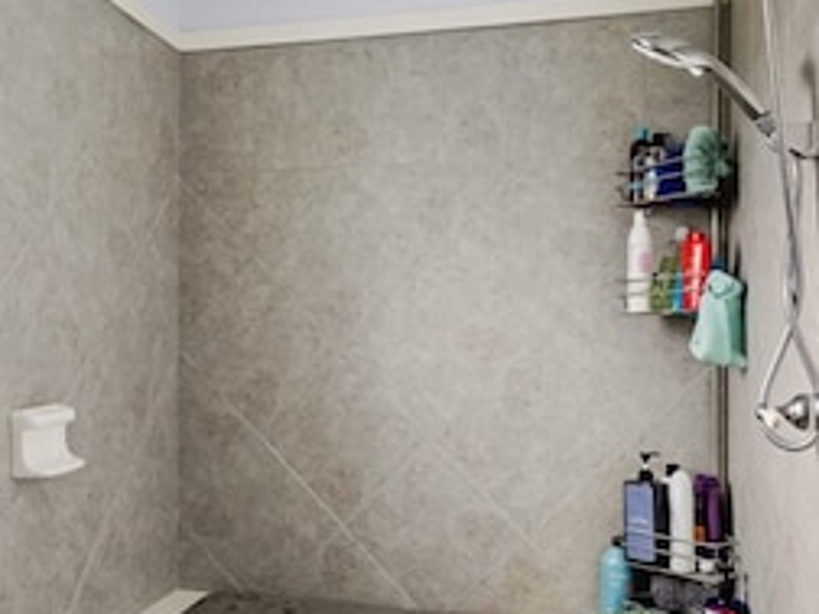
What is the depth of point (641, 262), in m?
2.11
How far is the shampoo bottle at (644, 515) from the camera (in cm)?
211.7
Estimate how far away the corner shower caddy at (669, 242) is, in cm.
210.7
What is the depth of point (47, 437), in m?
1.78
